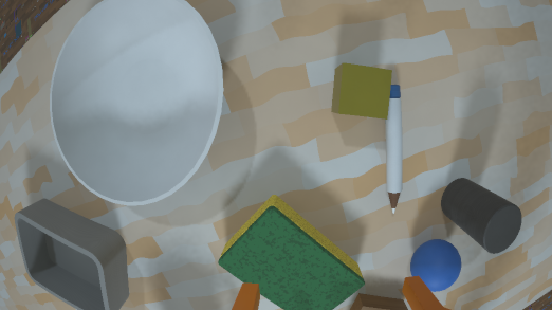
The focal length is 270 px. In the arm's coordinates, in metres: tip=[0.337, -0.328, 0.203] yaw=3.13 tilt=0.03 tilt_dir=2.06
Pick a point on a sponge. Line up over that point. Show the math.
Sponge: pixel (291, 262)
Spot straight below the gripper: (316, 207)
Offset right in the image ≈ -0.022 m
Offset up in the image ≈ -0.033 m
Image right, in the arm's axes = (cos(yaw), sin(yaw)) = (cos(3.13), sin(3.13)) = (-1.000, 0.012)
Image up, in the arm's axes = (-sin(yaw), cos(yaw)) = (-0.012, -1.000)
Move = offset right × image right + offset up × image up = -0.022 × (-1.000, 0.012) + (-0.033) × (-0.012, -1.000) = (0.022, 0.033) m
Goal = tip + move = (0.337, -0.328) + (0.022, 0.033) = (0.359, -0.295) m
Length of the move = √(0.022² + 0.033²) = 0.040 m
Lined up before moving (within 0.02 m)? 0.040 ≥ 0.02, so no
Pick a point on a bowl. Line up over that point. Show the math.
Bowl: pixel (136, 96)
Spot straight below the gripper: (316, 207)
Offset right in the image ≈ -0.150 m
Offset up in the image ≈ 0.100 m
Image right, in the arm's axes = (cos(yaw), sin(yaw)) = (cos(3.13), sin(3.13)) = (-1.000, 0.012)
Image up, in the arm's axes = (-sin(yaw), cos(yaw)) = (-0.012, -1.000)
Move = offset right × image right + offset up × image up = -0.150 × (-1.000, 0.012) + 0.100 × (-0.012, -1.000) = (0.149, -0.102) m
Goal = tip + move = (0.337, -0.328) + (0.149, -0.102) = (0.486, -0.430) m
Length of the move = √(0.149² + (-0.102)²) = 0.181 m
Lined up before moving (within 0.02 m)? 0.181 ≥ 0.02, so no
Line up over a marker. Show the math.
Marker: pixel (393, 147)
Spot straight below the gripper: (316, 207)
Offset right in the image ≈ 0.059 m
Offset up in the image ≈ 0.054 m
Image right, in the arm's axes = (cos(yaw), sin(yaw)) = (cos(3.13), sin(3.13)) = (-1.000, 0.012)
Image up, in the arm's axes = (-sin(yaw), cos(yaw)) = (-0.012, -1.000)
Move = offset right × image right + offset up × image up = 0.059 × (-1.000, 0.012) + 0.054 × (-0.012, -1.000) = (-0.060, -0.053) m
Goal = tip + move = (0.337, -0.328) + (-0.060, -0.053) = (0.277, -0.381) m
Length of the move = √((-0.060)² + (-0.053)²) = 0.080 m
Lined up before moving (within 0.02 m)? 0.080 ≥ 0.02, so no
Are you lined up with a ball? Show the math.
Ball: pixel (436, 263)
Spot straight below the gripper: (316, 207)
Offset right in the image ≈ 0.099 m
Offset up in the image ≈ -0.038 m
Image right, in the arm's axes = (cos(yaw), sin(yaw)) = (cos(3.13), sin(3.13)) = (-1.000, 0.012)
Image up, in the arm's axes = (-sin(yaw), cos(yaw)) = (-0.012, -1.000)
Move = offset right × image right + offset up × image up = 0.099 × (-1.000, 0.012) + (-0.038) × (-0.012, -1.000) = (-0.099, 0.039) m
Goal = tip + move = (0.337, -0.328) + (-0.099, 0.039) = (0.238, -0.289) m
Length of the move = √((-0.099)² + 0.039²) = 0.106 m
Lined up (within 0.02 m)? 0.106 ≥ 0.02, so no
